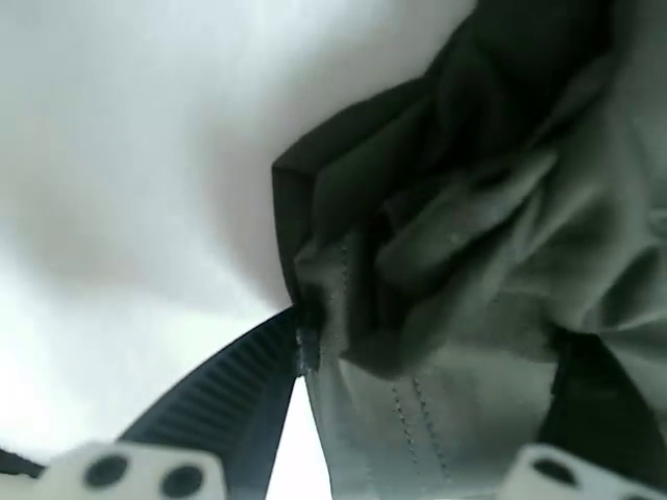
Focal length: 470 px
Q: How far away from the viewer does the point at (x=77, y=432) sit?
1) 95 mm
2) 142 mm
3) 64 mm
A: 2) 142 mm
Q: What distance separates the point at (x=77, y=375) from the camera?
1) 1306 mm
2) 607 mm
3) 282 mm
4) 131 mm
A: 4) 131 mm
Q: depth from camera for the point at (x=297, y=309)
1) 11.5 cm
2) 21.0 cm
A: 1) 11.5 cm
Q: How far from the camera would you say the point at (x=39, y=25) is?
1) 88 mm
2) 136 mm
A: 1) 88 mm
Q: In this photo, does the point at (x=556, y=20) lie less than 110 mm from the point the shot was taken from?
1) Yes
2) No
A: 1) Yes
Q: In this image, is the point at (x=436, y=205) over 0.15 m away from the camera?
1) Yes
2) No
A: 2) No
